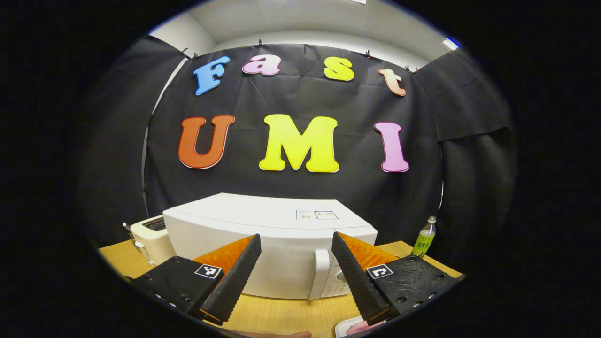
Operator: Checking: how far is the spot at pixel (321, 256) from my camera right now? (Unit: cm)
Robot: 18.2 cm
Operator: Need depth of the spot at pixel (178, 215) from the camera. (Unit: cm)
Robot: 19.1 cm
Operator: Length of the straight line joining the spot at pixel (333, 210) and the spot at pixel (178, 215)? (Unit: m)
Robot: 0.331 m
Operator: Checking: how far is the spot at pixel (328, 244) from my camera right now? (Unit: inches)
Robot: 7.5 in
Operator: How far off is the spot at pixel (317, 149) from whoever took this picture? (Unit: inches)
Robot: 24.1 in
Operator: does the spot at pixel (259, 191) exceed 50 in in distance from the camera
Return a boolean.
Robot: False
